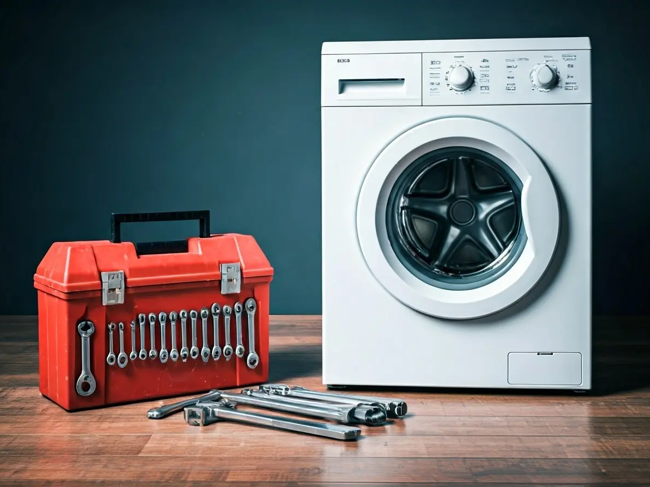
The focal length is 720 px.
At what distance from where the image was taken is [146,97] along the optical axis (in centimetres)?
315

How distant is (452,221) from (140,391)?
3.07ft

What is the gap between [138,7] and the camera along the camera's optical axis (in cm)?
312

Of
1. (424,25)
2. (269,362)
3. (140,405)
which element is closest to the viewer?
(140,405)

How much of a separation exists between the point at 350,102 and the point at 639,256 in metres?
1.80

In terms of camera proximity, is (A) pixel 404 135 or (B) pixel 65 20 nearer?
(A) pixel 404 135

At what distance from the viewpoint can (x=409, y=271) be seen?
1.90 metres

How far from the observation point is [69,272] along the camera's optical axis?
173 cm

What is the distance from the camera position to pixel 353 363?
193cm

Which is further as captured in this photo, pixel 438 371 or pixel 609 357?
pixel 609 357

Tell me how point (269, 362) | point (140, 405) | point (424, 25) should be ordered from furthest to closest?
point (424, 25), point (269, 362), point (140, 405)

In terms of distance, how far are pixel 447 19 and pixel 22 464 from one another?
245 centimetres

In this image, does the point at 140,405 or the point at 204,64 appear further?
the point at 204,64

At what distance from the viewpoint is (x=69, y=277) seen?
1.72 m

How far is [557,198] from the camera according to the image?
73.4 inches

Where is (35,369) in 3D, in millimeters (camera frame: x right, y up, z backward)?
(-890, -389, -2225)

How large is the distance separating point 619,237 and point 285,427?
2.06 metres

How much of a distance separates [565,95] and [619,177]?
54.7 inches

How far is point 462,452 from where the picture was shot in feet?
4.89

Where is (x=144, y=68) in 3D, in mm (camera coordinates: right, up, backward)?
(-783, 761, -3137)

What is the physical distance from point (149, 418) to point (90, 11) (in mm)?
2083

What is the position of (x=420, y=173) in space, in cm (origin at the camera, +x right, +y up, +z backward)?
(26, 19, -195)

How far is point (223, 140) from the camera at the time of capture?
316 centimetres
